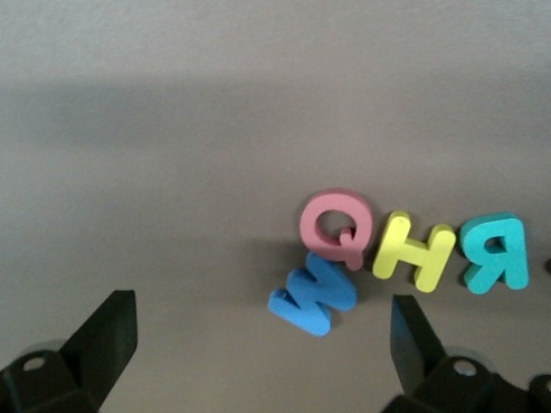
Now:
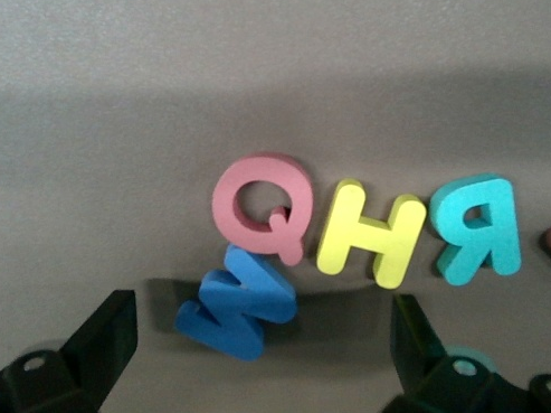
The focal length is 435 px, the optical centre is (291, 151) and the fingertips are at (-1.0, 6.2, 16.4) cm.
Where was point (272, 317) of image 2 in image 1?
[338, 305]
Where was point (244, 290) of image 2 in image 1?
[318, 285]
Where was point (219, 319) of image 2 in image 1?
[299, 304]
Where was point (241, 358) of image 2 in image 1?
[314, 333]
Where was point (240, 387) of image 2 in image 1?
[311, 354]
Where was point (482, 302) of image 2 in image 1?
[496, 308]
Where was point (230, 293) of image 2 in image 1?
[308, 287]
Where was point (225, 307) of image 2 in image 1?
[303, 296]
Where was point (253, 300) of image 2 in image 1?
[324, 293]
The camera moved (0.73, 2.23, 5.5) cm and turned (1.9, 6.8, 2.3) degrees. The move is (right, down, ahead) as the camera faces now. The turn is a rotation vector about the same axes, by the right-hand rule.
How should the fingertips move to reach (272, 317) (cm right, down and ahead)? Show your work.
Match in image 1: (338, 305)
Lens distortion: small
With the camera's turn undone = (338, 305) rotated by (-1.9, -6.8, -2.3) degrees = (293, 319)
Shift in x = 293 - 272 = 21 px
Pixels from centre = 293 - 291 = 2 px
Depth = (focal length * move right - pixels from centre * move ahead) / shift = (435 * 0.73 - 2 * 5.5) / 21 = (317.55 - 11) / 21 = 306.55 / 21 = 14.6 cm
Right of the camera = (x - centre x) * depth / focal length = (272 - 291) * 14.6 / 435 = -0.6 cm
Down from the camera = (y - centre y) * depth / focal length = (317 - 151) * 14.6 / 435 = 5.6 cm
From the fingertips = (right, down, depth) - fingertips = (-0.6, 5.6, 14.6) - (-1.0, 6.2, 16.4) = (0.4, -0.6, -1.8) cm
Would closing now pinch that exact spot? yes
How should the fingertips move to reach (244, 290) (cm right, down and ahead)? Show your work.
Match in image 1: (318, 285)
Lens distortion: small
With the camera's turn undone = (318, 285) rotated by (-1.9, -6.8, -2.3) degrees = (272, 301)
Shift in x = 272 - 244 = 28 px
Pixels from centre = 272 - 291 = -19 px
Depth = (focal length * move right - pixels from centre * move ahead) / shift = (435 * 0.73 - (-19) * 5.5) / 28 = (317.55 - (-104.5)) / 28 = 422.05 / 28 = 15.1 cm
Right of the camera = (x - centre x) * depth / focal length = (244 - 291) * 15.1 / 435 = -1.6 cm
Down from the camera = (y - centre y) * depth / focal length = (290 - 151) * 15.1 / 435 = 4.8 cm
From the fingertips = (right, down, depth) - fingertips = (-1.6, 4.8, 15.1) - (-1.0, 6.2, 16.4) = (-0.6, -1.4, -1.3) cm
Would closing now pinch that exact spot? maybe
